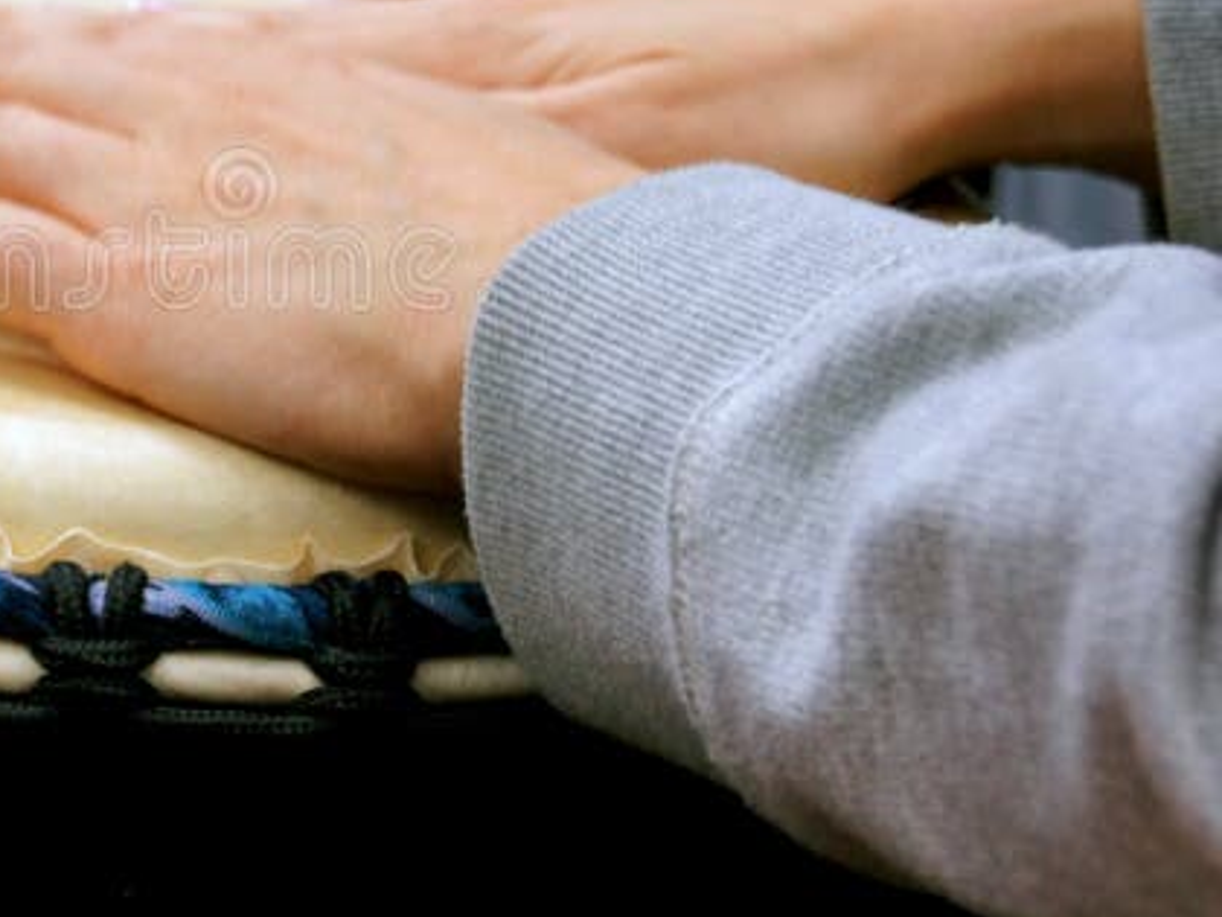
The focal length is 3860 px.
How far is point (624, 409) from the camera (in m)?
0.710
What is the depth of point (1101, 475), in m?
0.662
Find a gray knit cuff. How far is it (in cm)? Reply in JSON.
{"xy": [632, 409], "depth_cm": 70.9}
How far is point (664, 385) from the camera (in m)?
0.707
